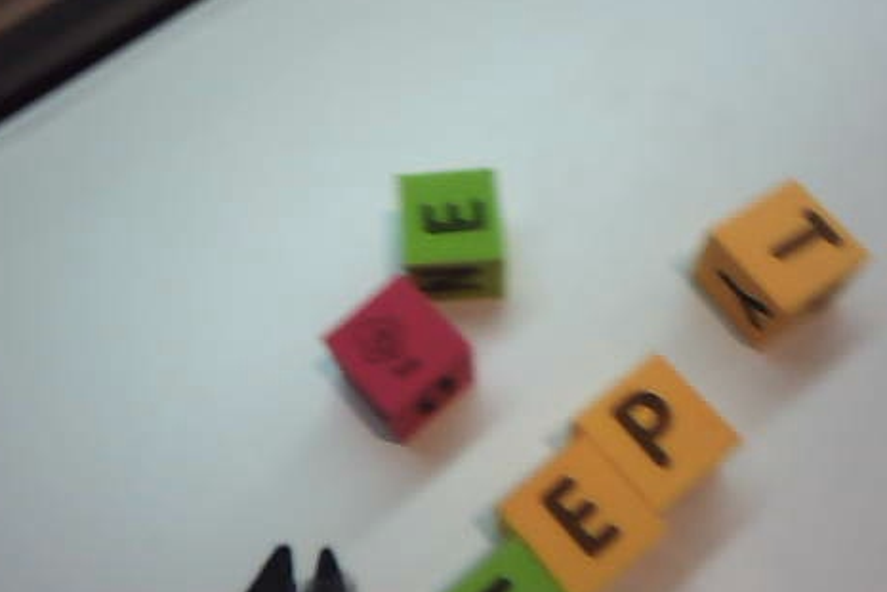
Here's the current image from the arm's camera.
Input: Is the yellow block @ column 651, row 424's pixel column index in the image higher than the green block @ column 449, row 209's?
Output: Yes
Input: Which object has less sideways clearance from the picture's left border, the yellow block @ column 651, row 424 or the cube @ column 397, row 348?
Output: The cube
